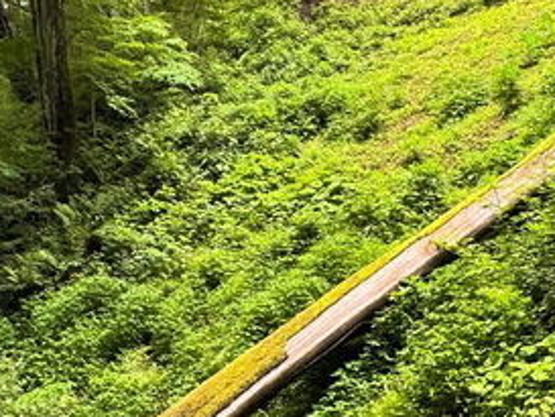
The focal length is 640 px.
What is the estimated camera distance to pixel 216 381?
6144mm

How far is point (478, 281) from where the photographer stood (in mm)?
5497

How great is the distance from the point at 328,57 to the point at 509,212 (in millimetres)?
9868

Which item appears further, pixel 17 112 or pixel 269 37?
pixel 269 37

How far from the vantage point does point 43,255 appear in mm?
10706

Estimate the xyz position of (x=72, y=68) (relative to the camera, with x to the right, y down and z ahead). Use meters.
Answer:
(-4.42, -3.00, 13.17)

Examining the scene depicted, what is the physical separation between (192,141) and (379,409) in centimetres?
932

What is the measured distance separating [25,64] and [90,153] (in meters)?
2.37

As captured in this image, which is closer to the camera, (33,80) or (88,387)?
(88,387)

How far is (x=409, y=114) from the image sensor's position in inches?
448

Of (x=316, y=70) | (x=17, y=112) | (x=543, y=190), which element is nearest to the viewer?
(x=543, y=190)

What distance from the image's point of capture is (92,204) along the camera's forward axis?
39.2ft

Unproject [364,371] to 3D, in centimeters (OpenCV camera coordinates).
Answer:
(75, 146, 598)

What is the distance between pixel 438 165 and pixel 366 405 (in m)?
3.99

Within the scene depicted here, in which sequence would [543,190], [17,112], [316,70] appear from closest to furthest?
1. [543,190]
2. [17,112]
3. [316,70]

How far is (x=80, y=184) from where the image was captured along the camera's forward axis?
12.6 m

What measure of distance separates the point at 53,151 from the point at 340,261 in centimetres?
727

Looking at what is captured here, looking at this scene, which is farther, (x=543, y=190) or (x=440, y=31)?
(x=440, y=31)

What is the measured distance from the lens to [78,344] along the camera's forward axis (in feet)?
29.2

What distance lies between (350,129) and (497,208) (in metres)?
5.63

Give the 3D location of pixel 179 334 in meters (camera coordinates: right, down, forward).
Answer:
(-1.30, 1.64, 8.28)

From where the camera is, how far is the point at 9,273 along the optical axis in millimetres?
10443

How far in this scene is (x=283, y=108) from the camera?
1351 centimetres
